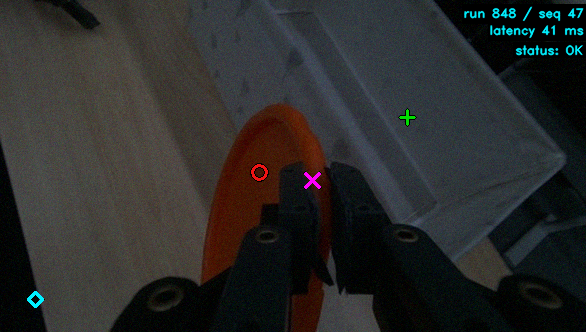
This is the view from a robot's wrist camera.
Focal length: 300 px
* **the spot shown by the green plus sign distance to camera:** 51.4 centimeters
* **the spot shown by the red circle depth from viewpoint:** 20.5 centimeters
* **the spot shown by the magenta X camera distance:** 11.0 centimeters
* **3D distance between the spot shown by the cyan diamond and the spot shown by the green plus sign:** 54.1 centimeters
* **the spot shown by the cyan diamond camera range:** 28.7 centimeters
